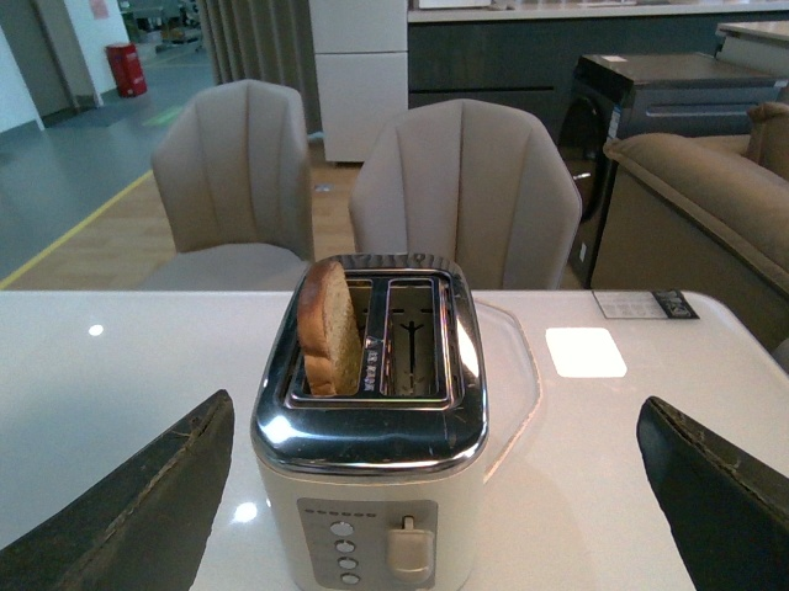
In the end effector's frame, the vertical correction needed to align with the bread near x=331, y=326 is 12 cm down.
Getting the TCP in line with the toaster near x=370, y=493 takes 2 cm to the left and 16 cm down.
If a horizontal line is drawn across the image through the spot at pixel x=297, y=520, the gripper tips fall above it.
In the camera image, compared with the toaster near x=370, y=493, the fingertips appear higher.
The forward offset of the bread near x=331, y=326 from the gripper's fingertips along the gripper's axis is 21 cm.
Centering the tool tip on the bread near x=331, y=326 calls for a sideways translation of 5 cm to the left.
